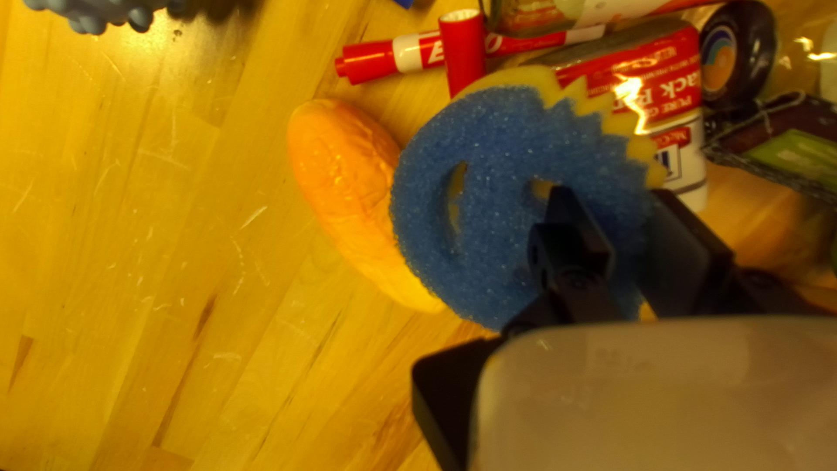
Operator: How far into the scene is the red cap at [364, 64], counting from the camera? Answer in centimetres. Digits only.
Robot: 20.8
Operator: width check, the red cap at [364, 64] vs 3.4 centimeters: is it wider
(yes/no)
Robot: no
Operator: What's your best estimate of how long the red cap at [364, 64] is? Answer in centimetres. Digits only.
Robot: 2.7
